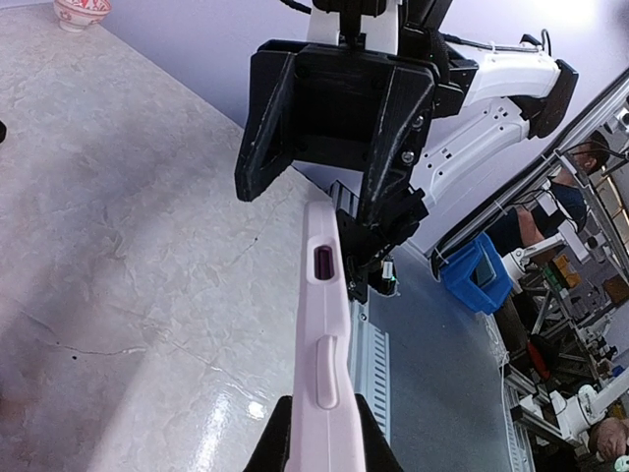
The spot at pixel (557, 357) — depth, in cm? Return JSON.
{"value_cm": 245.4}

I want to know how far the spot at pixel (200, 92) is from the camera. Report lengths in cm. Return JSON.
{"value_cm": 63.7}

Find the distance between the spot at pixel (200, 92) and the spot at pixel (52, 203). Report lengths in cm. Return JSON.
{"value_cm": 46.4}

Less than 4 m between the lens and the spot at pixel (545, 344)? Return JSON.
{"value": true}

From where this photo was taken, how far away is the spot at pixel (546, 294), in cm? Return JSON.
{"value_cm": 331.2}

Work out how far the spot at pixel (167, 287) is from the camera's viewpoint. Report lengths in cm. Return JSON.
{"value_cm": 29.3}

